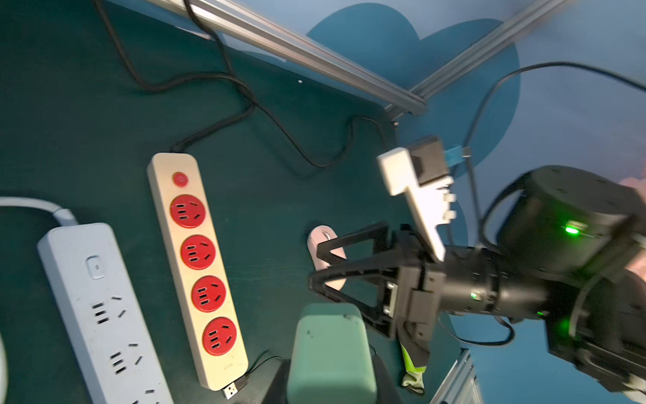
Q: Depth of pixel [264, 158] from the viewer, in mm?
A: The camera is 407 millimetres from pixel [264, 158].
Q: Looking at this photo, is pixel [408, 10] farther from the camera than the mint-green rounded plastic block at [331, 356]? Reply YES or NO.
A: YES
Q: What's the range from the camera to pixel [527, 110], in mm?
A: Roughly 591 millimetres.
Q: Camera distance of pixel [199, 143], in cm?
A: Depth: 34.4 centimetres.
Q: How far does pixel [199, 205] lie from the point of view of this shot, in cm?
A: Depth: 28.7 centimetres.
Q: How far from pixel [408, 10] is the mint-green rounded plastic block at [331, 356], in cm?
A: They're about 56.3 centimetres apart.
